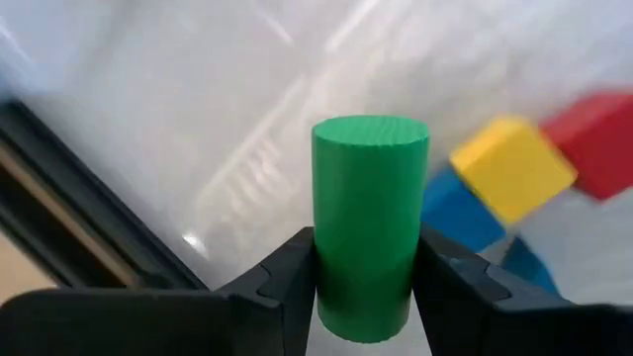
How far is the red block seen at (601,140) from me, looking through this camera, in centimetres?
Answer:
The depth is 11.2 cm.
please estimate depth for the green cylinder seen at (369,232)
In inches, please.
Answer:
3.0 in.
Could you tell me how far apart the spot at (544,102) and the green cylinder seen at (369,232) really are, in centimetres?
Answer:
~11.6 cm
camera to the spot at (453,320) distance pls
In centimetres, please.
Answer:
That's 6.9 cm.
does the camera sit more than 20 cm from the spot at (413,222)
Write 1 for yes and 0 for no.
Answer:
0
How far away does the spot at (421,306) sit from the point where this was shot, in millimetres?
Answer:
87 mm, roughly.
